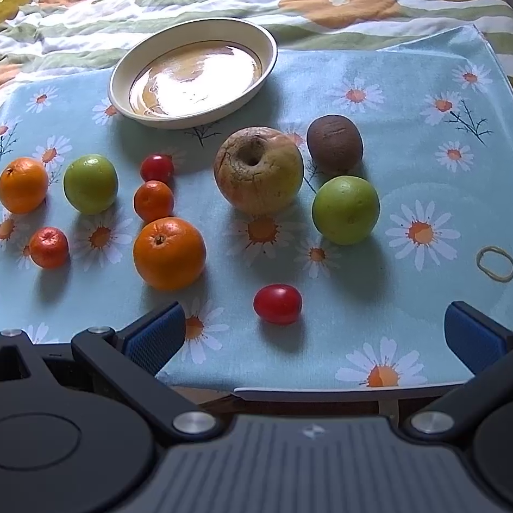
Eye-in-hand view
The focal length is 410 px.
In standard image coordinates, is the x value of the green apple at pixel (348, 202) less than half the image width?
=> no
If the goal is to get the green apple at pixel (348, 202) farther from the photo's vertical midline, should I tap its right or left side?
=> left
